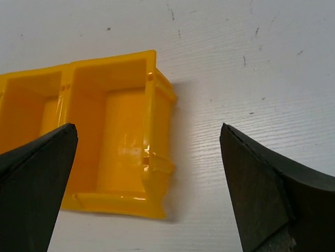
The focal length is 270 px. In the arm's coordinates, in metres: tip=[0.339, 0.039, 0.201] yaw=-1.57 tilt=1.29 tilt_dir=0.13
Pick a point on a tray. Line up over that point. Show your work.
Tray: pixel (115, 131)
Spot straight below the gripper: (216, 170)
Gap right in the picture ≈ -0.136 m
Gap up in the picture ≈ 0.058 m
Picture right, in the arm's axes = (cos(yaw), sin(yaw)) = (cos(-1.57), sin(-1.57)) = (0.001, -1.000)
Picture up, in the arm's axes = (-sin(yaw), cos(yaw)) = (1.000, 0.001)
Move = gap right * picture right + gap up * picture up = -0.136 * (0.001, -1.000) + 0.058 * (1.000, 0.001) = (0.058, 0.136) m
Target = tip + move = (0.339, 0.039) + (0.058, 0.136) = (0.397, 0.175) m
Length of the move = sqrt(0.058^2 + 0.136^2) = 0.148 m
Lined up before moving (within 0.02 m)? 0.148 >= 0.02, so no
